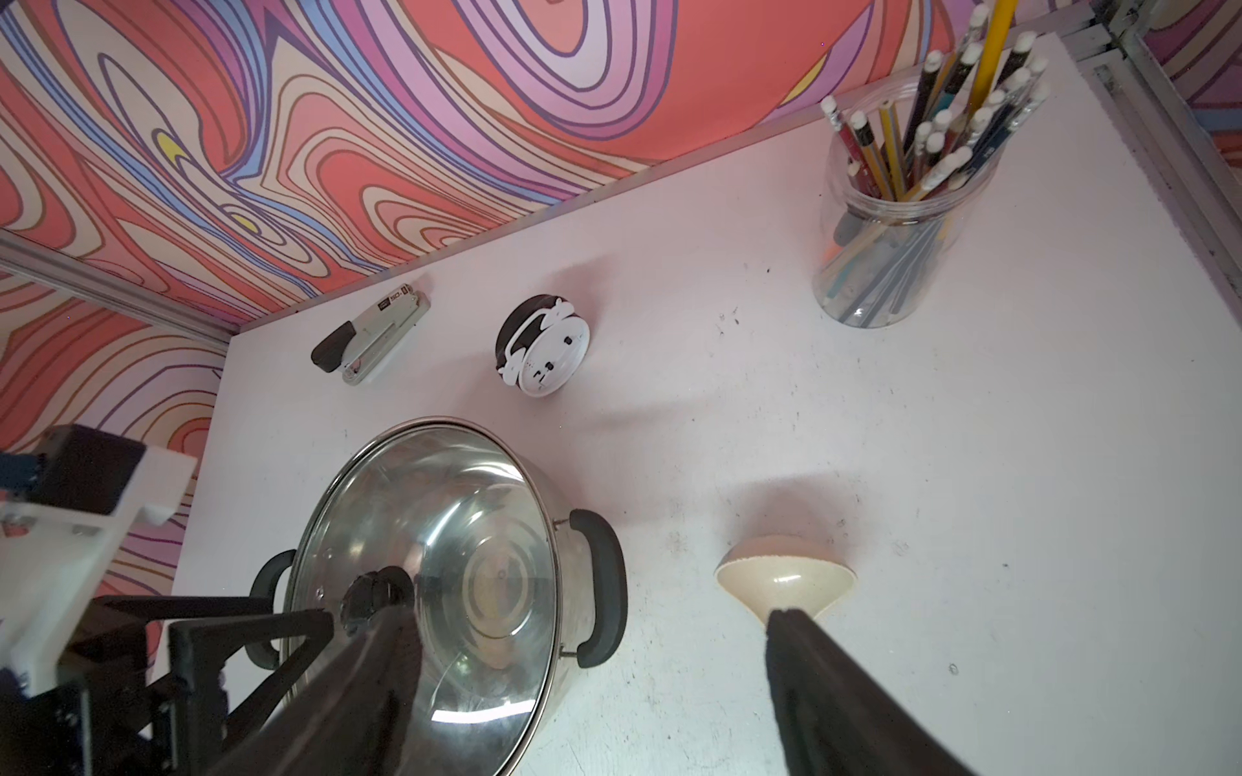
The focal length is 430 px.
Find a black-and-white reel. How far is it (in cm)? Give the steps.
Position in the image: (545, 335)
Edges: (512, 385), (569, 303)
Apparent size = √((569 − 512)² + (385 − 303)²) = 100 px
True size ≈ 8.6 cm
Depth = focal length × true size ÷ apparent size = 430 × 8.6 ÷ 100 = 37.0 cm
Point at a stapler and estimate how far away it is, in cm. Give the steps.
Position in the image: (364, 337)
Edges: (329, 372), (413, 289)
Apparent size = √((413 − 329)² + (372 − 289)²) = 118 px
True size ≈ 14.7 cm
Depth = focal length × true size ÷ apparent size = 430 × 14.7 ÷ 118 = 53.6 cm
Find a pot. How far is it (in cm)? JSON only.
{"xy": [442, 526], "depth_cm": 46.6}
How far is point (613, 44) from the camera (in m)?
0.407
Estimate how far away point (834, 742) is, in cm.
7.1
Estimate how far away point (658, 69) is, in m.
0.428
